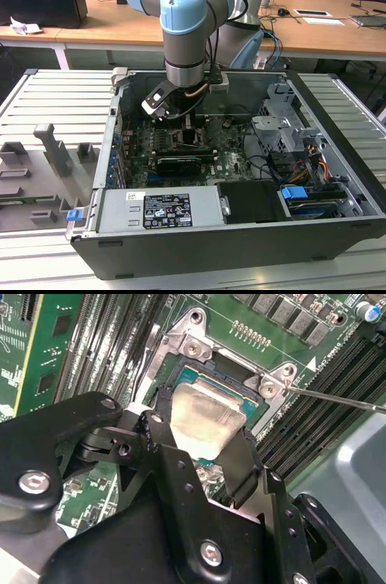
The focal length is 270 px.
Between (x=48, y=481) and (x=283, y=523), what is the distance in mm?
70

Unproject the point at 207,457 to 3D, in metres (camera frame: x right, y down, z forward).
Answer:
(0.008, 0.011, 0.163)

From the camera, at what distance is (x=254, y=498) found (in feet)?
0.37

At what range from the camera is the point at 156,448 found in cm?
9.2

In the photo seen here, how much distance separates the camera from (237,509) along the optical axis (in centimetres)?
12.0

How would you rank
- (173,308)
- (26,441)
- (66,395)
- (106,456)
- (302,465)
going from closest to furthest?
(26,441) → (106,456) → (173,308) → (66,395) → (302,465)

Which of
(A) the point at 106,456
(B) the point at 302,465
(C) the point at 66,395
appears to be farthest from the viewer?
(B) the point at 302,465

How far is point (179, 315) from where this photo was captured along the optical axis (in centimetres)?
12.7

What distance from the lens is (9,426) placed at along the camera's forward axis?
0.07 metres

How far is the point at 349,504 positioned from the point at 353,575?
0.08 meters

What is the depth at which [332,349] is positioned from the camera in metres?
0.14

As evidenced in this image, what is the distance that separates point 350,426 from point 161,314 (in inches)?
5.05

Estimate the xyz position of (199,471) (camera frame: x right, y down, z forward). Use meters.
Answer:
(0.004, 0.021, 0.176)

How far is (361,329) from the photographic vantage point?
0.13 metres

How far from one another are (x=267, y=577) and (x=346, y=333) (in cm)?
12.2

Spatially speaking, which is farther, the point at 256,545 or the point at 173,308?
the point at 173,308

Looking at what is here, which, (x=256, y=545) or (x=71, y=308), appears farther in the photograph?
(x=71, y=308)

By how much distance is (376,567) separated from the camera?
5.15 inches

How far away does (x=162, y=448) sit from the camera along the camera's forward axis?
0.297ft

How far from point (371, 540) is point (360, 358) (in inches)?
3.65

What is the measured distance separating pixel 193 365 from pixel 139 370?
1.11 inches

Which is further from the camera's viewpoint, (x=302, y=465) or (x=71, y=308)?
(x=302, y=465)

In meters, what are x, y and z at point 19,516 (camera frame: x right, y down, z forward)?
(-0.036, 0.016, 0.055)
